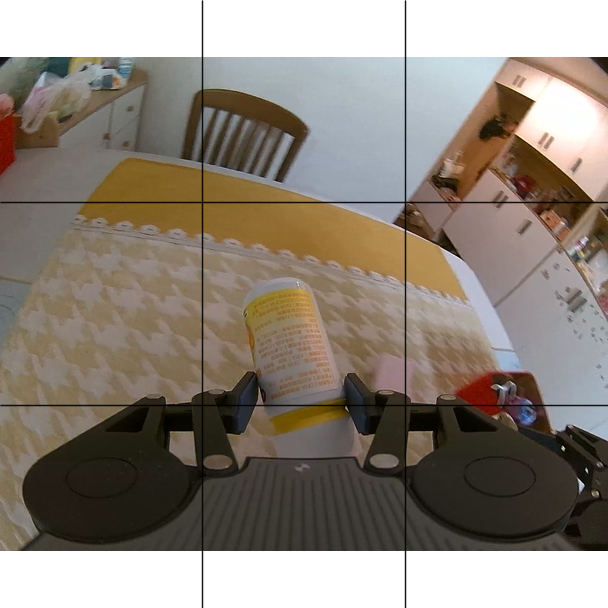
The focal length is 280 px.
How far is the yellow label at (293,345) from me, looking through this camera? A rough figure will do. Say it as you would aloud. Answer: thirteen centimetres
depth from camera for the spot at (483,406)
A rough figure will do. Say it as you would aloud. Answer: twenty-eight centimetres
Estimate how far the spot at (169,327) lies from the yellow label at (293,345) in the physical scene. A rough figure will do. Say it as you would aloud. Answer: fifteen centimetres
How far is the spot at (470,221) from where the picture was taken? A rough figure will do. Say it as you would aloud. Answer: two hundred twelve centimetres
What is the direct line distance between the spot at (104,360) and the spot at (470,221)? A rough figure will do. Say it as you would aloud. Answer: two hundred sixty-eight centimetres
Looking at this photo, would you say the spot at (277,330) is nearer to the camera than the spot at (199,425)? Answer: no
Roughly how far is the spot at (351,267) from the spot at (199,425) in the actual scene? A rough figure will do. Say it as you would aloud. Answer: thirty-five centimetres
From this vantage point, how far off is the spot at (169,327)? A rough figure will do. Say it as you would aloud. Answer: twenty-four centimetres
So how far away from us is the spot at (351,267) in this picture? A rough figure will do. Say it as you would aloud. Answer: forty centimetres
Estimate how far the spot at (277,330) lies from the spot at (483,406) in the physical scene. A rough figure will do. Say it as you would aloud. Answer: thirty centimetres
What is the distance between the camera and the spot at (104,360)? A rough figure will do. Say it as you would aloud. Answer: nineteen centimetres
